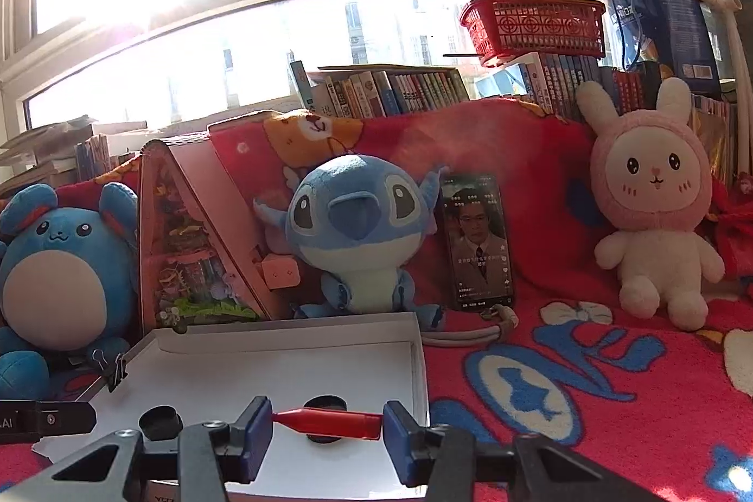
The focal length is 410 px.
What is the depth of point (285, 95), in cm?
64.3
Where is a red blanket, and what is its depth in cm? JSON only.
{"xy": [664, 405], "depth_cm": 23.4}
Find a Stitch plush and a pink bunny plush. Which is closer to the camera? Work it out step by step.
Stitch plush: pixel (357, 217), depth ≈ 36.7 cm
Pink bunny plush: pixel (650, 165), depth ≈ 31.5 cm
Depths: 31.5 < 36.7
Closer to the camera: pink bunny plush
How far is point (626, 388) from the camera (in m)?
0.266
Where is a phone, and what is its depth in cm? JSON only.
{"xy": [481, 266], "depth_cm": 44.9}
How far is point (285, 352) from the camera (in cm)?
41.5
